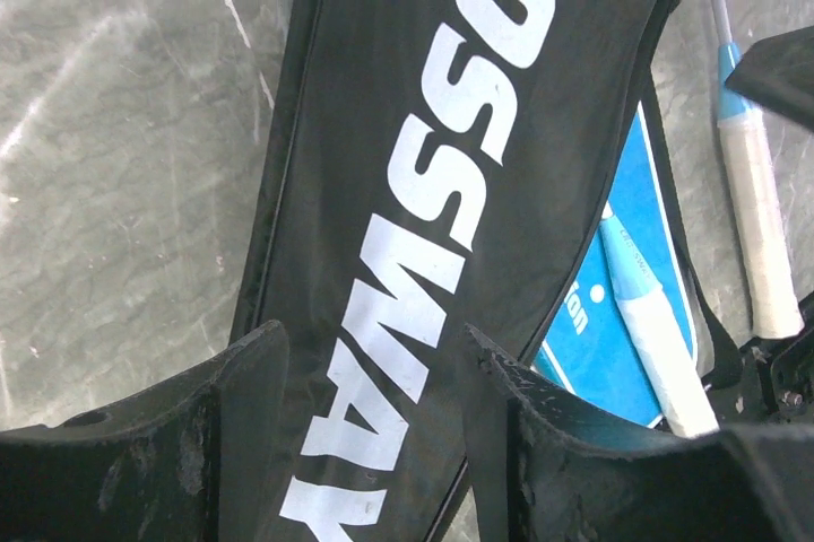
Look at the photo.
If you had to point to where the white-wrapped racket handle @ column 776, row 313 is, would you point left or right of centre?
1: right
2: left
=> 1
Which side, right or left, should the arm veer to deliberately nudge the white-wrapped racket handle?
1: right
2: left
=> 1
